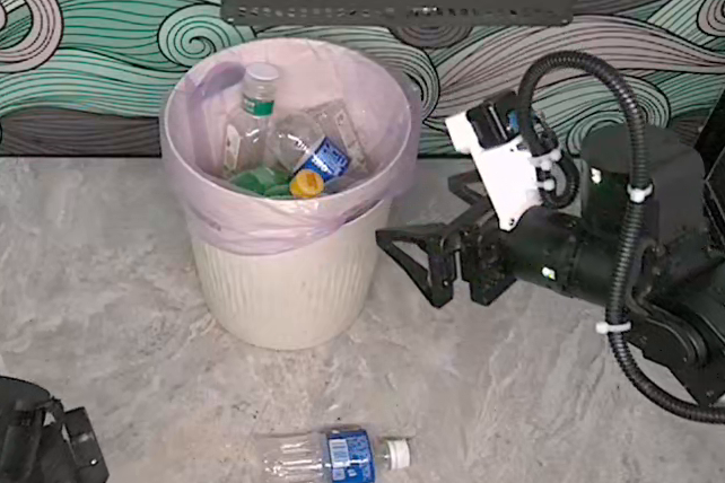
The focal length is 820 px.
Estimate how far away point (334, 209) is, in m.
0.796
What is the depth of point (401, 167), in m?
0.831
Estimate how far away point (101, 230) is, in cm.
115.1
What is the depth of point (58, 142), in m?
1.250
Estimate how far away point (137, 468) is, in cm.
92.5
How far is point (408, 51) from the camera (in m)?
1.142
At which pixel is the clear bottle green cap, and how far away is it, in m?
(254, 147), 0.971 m
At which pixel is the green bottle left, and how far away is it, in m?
(267, 182), 0.921 m
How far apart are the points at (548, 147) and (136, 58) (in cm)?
72.2
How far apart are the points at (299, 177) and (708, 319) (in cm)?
41.3
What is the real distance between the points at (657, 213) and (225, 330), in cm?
63.7
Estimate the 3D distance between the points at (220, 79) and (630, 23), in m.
0.572
